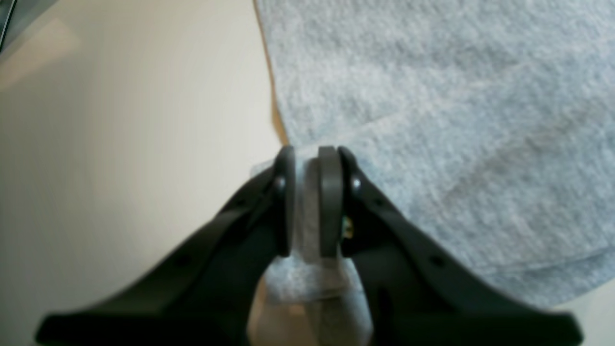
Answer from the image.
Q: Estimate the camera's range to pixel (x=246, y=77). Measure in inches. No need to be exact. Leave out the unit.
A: 7
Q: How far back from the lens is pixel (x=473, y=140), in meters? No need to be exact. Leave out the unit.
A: 0.11
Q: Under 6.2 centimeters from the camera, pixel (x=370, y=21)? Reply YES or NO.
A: NO.
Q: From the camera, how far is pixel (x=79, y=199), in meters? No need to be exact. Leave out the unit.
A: 0.24
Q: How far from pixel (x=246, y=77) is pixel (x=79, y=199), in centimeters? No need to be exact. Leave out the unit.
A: 21
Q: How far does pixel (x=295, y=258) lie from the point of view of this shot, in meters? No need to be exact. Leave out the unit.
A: 0.12
